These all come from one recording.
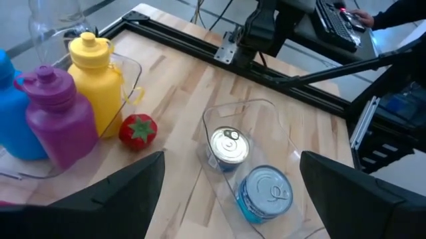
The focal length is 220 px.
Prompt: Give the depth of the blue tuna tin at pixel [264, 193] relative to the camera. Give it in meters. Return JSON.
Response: {"result_m": 0.36}

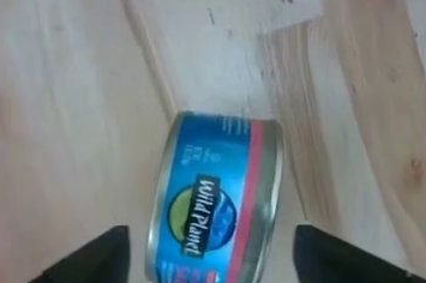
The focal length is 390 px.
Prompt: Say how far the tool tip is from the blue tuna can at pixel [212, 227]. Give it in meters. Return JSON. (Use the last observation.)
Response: {"result_m": 0.03}

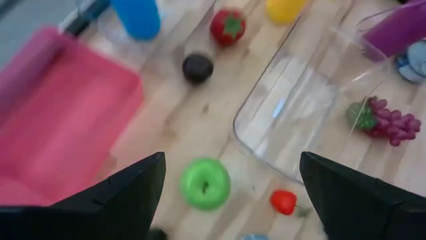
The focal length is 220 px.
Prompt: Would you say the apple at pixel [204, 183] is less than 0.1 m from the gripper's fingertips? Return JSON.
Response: {"result": false}

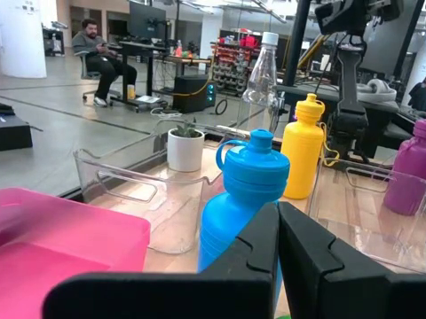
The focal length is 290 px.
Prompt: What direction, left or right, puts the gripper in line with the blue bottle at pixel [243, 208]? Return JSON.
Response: {"result": "left"}

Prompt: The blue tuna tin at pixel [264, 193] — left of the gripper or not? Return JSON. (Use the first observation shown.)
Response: {"result": false}

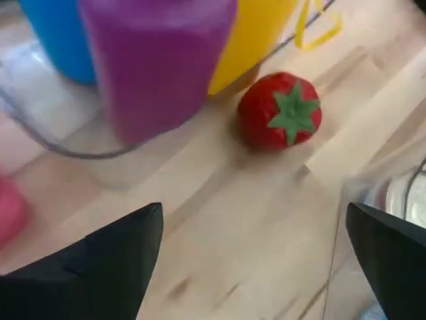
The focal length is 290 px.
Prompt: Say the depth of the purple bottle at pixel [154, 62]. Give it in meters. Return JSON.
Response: {"result_m": 0.13}

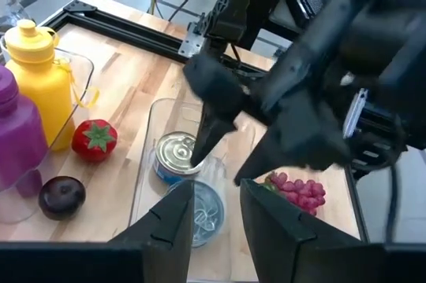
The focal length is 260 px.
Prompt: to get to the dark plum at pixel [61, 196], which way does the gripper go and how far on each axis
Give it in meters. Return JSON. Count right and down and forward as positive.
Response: {"right_m": -0.18, "down_m": 0.12, "forward_m": 0.18}

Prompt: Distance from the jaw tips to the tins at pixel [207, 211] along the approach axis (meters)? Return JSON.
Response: {"result_m": 0.20}

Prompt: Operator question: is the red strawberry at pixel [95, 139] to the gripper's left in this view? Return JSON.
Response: {"result": true}

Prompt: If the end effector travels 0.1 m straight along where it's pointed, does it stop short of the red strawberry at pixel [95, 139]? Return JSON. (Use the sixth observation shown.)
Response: {"result": true}

